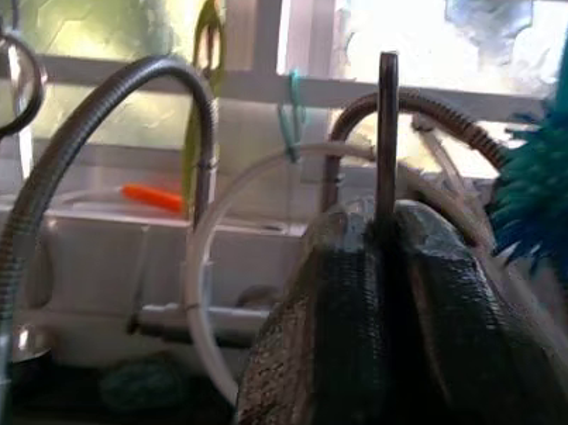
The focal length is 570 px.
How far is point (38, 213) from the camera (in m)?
0.26
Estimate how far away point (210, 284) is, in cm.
43.8
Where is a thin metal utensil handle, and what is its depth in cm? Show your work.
Pixel: (386, 154)
Edges: (384, 238), (389, 52)
Size in the image = √((389 − 384)² + (238 − 52)²) = 186 px
Actual size ≈ 3.3 cm
Depth = focal length × actual size / size in the image = 570 × 3.3 / 186 = 10.1 cm
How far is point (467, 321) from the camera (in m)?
0.06
